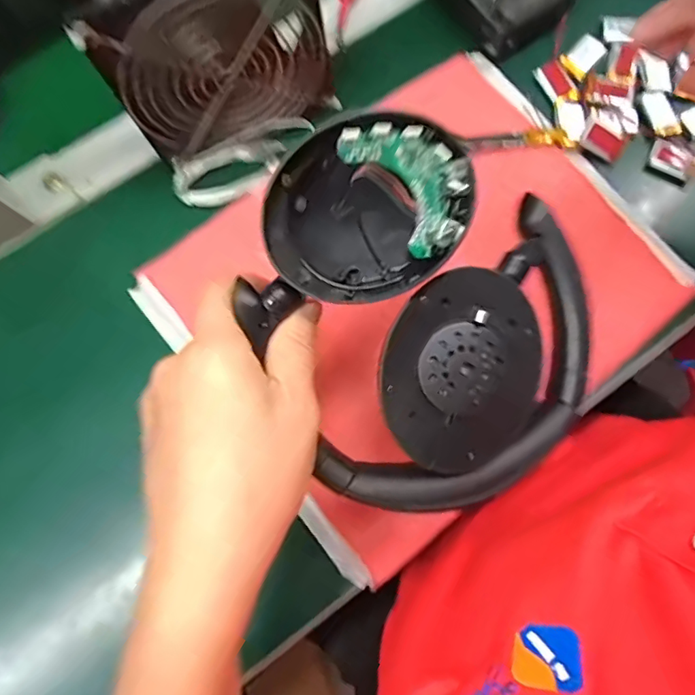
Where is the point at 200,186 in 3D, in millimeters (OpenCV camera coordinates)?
(-94, -105, 358)

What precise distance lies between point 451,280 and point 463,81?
207 mm

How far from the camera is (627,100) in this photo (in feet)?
1.134

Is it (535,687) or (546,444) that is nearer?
(535,687)

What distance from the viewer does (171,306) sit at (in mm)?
338

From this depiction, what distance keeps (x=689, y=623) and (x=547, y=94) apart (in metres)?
0.329

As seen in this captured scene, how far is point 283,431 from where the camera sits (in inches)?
7.92

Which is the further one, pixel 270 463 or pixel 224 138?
pixel 224 138

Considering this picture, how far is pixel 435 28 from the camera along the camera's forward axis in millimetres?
399

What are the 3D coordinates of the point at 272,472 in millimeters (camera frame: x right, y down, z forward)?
(-27, 46, 197)

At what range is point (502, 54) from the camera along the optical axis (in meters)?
0.364

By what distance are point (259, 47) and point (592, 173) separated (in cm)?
22.2

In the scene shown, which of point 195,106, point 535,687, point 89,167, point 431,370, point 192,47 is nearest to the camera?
point 535,687

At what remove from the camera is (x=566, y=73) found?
14.04 inches

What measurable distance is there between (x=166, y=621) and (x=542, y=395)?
18.7 cm

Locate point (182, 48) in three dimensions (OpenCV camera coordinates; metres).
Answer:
(-0.084, -0.153, 0.282)

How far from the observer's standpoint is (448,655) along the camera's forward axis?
0.240m

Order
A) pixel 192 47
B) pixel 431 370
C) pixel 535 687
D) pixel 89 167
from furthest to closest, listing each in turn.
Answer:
pixel 89 167
pixel 192 47
pixel 431 370
pixel 535 687

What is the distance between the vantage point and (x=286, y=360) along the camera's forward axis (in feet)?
0.725

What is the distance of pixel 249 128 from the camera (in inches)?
13.73

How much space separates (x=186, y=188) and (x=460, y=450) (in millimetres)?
245

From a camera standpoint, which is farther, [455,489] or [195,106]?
[195,106]

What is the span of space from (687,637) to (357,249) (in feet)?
0.638
